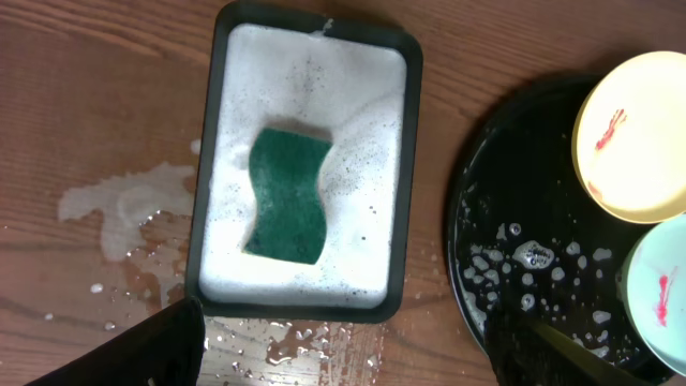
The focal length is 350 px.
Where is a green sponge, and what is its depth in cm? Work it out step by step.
Location: (286, 197)
Edge pixels: (284, 259), (291, 132)
Size in pixels = sqrt((291 - 284)**2 + (259 - 132)**2) = 127 px
True size ~ 11.2 cm
Depth = focal length * true size / size in pixels = 350 * 11.2 / 127 = 30.9 cm
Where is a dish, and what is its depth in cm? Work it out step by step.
Location: (632, 134)
Edge pixels: (628, 60), (628, 221)
Size in pixels = 221 - 60 = 161 px
True size ~ 17.4 cm
Depth = focal length * true size / size in pixels = 350 * 17.4 / 161 = 37.8 cm
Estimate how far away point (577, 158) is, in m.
0.362
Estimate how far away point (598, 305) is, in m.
0.385
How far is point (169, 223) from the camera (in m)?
0.318
